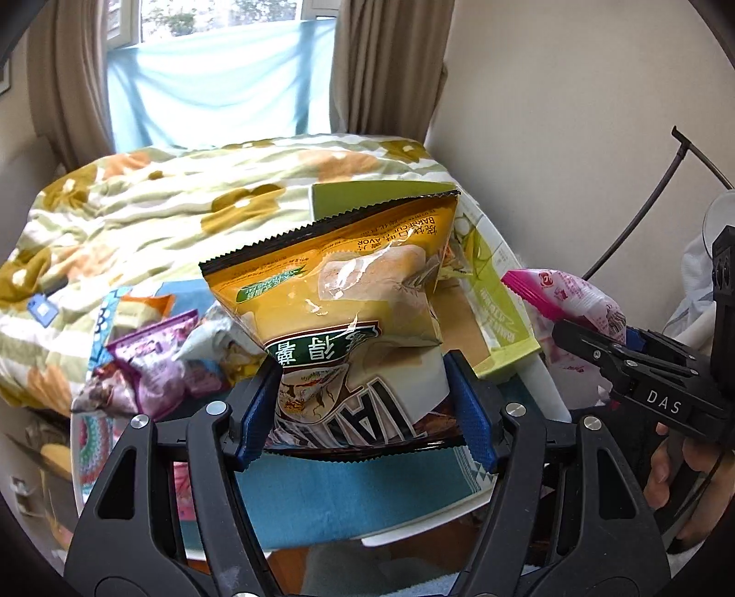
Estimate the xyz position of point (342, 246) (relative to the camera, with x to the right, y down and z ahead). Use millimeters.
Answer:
(-9, -13, 101)

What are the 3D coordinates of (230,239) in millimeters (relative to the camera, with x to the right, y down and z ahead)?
(-378, -119, 714)

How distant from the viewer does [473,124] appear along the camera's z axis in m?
1.071

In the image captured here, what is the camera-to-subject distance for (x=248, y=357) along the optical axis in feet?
0.951

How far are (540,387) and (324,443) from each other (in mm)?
333

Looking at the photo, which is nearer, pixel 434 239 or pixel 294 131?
pixel 434 239

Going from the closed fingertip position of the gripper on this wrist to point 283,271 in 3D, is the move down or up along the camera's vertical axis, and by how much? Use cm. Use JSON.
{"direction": "up", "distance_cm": 3.9}

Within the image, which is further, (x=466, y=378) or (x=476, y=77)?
(x=476, y=77)

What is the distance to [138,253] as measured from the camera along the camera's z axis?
0.647 metres

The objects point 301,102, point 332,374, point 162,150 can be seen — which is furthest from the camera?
point 301,102

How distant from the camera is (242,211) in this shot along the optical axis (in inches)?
30.85

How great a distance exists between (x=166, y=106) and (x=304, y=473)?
155.5 centimetres

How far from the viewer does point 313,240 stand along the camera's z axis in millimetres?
107

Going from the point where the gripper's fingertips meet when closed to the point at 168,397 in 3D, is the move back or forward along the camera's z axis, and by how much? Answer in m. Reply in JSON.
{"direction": "forward", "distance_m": 0.108}

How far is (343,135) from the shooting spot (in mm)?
1260

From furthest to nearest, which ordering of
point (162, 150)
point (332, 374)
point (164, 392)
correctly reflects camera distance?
point (162, 150), point (164, 392), point (332, 374)

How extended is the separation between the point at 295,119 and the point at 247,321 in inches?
57.83

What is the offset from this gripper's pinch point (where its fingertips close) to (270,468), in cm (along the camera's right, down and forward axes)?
(-11.2, 18.0, 13.1)

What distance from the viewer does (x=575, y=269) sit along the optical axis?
2.320ft

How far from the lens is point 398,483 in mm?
267

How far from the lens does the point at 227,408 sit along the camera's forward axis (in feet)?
0.230

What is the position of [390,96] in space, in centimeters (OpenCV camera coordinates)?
(12.2, -100.1, 128.9)

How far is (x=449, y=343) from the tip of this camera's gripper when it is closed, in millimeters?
297

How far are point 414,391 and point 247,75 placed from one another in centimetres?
147.4

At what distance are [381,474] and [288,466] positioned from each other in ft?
0.353

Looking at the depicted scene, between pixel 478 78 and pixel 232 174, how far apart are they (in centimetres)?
112.4

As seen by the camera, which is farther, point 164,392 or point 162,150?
point 162,150
